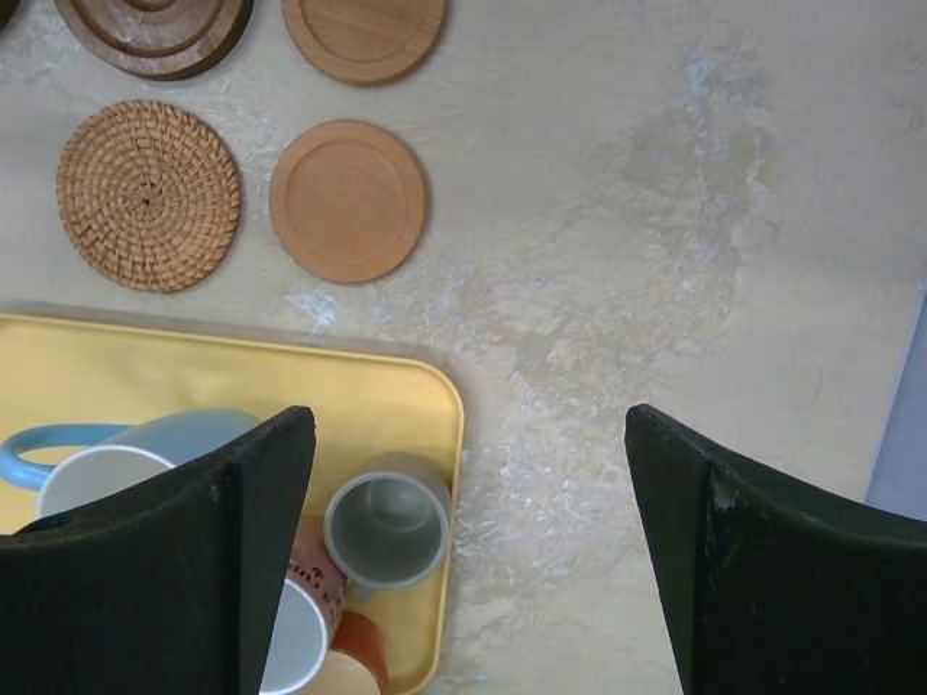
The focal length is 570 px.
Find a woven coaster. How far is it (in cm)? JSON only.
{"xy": [149, 191], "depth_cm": 32.5}
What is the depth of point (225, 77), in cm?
31.9
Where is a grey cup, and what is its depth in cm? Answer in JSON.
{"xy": [387, 520], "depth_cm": 34.6}
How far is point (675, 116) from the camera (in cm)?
31.5
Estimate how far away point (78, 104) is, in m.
0.32
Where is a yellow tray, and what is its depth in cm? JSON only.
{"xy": [65, 369], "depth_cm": 34.5}
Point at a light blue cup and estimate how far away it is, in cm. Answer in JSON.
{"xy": [123, 455], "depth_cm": 25.3}
